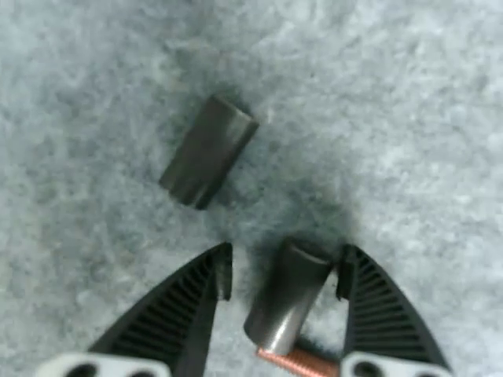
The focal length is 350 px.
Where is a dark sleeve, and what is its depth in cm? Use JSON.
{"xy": [287, 294], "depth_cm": 10.7}
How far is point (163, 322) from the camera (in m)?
0.088
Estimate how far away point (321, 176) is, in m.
0.114
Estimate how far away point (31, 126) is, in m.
0.121
